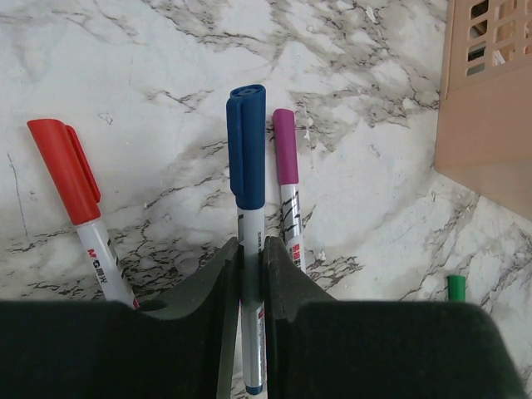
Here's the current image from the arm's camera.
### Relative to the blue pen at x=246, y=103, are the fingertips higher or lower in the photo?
lower

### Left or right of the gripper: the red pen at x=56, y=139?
left

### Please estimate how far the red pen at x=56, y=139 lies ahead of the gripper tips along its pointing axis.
16 mm

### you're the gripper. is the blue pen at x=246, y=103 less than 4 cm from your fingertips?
nope

